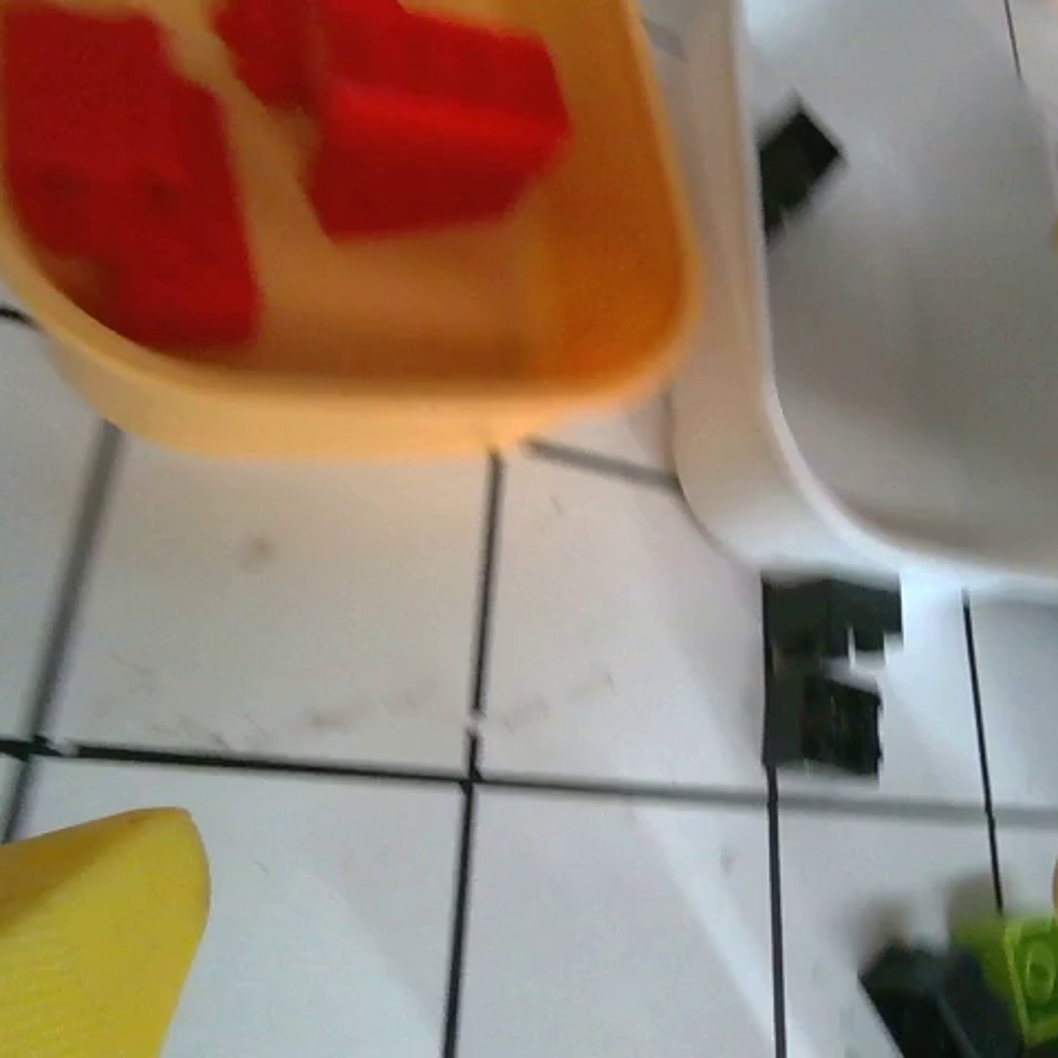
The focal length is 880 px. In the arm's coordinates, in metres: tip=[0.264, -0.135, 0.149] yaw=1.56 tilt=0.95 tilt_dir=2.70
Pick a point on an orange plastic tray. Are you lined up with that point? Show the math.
Orange plastic tray: pixel (455, 340)
Spot straight below the gripper: (324, 862)
Error right in the image ≈ 0.019 m
Error up in the image ≈ 0.148 m
Image right, in the arm's axes = (cos(yaw), sin(yaw)) = (cos(1.56), sin(1.56)) = (0.011, 1.000)
Image up, in the arm's axes = (-sin(yaw), cos(yaw)) = (-1.000, 0.011)
Move = error right × image right + error up × image up = 0.019 × (0.011, 1.000) + 0.148 × (-1.000, 0.011) = (-0.148, 0.021) m
Goal = tip + move = (0.264, -0.135) + (-0.148, 0.021) = (0.116, -0.114) m
Distance to move = √((-0.148)² + 0.021²) = 0.149 m
Lined up (within 0.02 m)? 0.149 ≥ 0.02, so no
